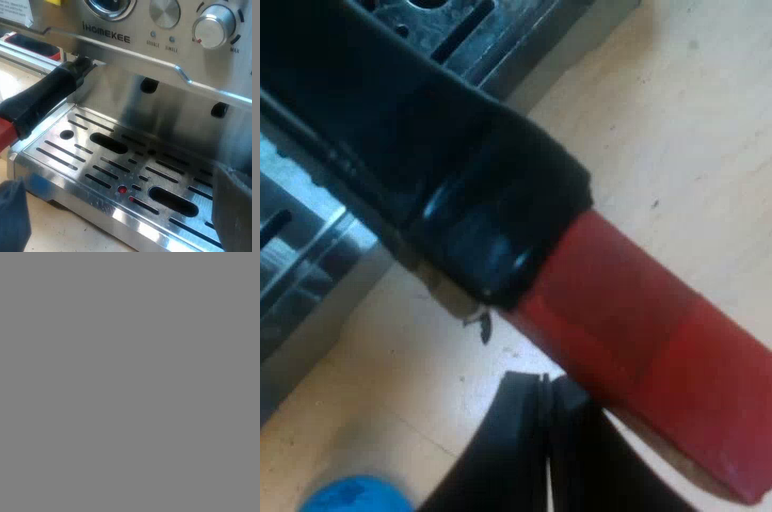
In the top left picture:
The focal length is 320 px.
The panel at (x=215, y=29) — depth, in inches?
6.6 in.
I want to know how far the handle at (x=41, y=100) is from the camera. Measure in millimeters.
256 mm.
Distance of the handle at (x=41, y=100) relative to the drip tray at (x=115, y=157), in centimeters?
16.3 cm.
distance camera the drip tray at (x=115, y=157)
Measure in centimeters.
39.7 cm.
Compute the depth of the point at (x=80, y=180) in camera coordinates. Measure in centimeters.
37.2 cm.
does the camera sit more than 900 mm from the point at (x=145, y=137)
No.
